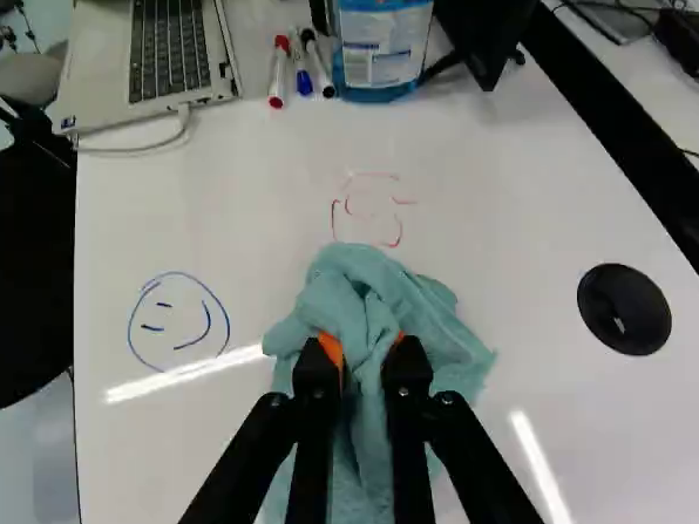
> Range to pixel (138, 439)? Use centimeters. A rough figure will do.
around 23 centimeters
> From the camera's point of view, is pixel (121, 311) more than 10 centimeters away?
yep
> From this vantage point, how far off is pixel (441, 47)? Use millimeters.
around 393 millimeters
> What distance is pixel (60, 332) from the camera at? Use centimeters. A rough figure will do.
around 46 centimeters
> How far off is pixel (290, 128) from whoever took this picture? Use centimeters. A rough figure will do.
around 35 centimeters
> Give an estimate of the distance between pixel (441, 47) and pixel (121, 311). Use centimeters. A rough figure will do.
around 50 centimeters
